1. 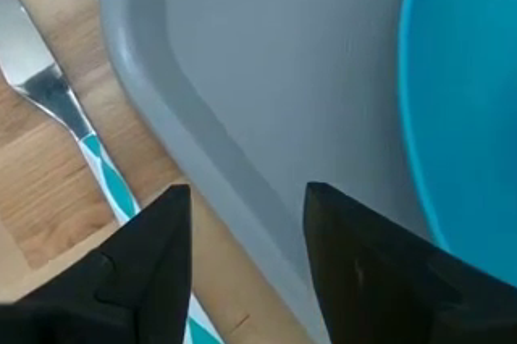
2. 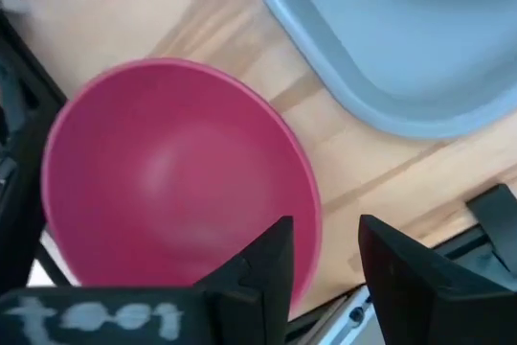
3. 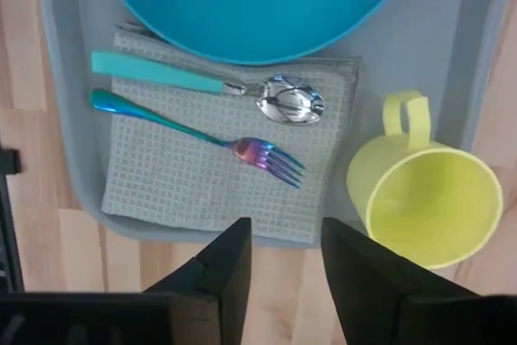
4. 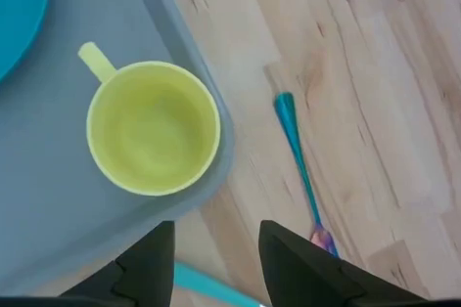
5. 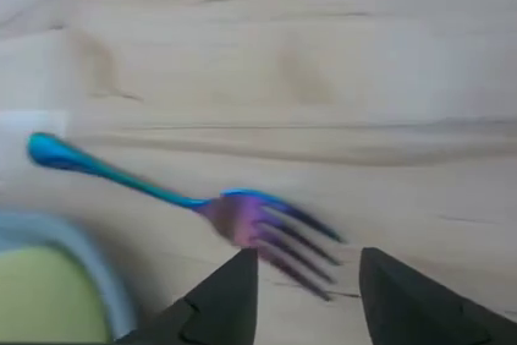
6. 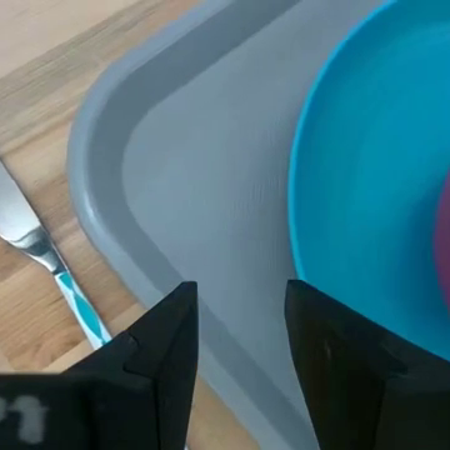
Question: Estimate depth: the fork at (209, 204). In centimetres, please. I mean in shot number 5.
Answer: 17.1 centimeters

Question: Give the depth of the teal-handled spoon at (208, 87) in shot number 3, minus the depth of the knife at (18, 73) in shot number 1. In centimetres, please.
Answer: 6.8 centimeters

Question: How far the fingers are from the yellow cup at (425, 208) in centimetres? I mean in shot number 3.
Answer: 17.6 centimeters

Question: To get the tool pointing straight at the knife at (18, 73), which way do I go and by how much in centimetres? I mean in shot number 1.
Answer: 8.0 centimeters left, 0.5 centimeters up

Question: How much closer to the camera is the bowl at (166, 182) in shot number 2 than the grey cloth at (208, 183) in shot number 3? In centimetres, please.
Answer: 4.3 centimeters

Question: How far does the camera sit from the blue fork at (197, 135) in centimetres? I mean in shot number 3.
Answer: 27.4 centimeters

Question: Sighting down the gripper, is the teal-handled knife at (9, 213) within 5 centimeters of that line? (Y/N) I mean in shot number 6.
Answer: N

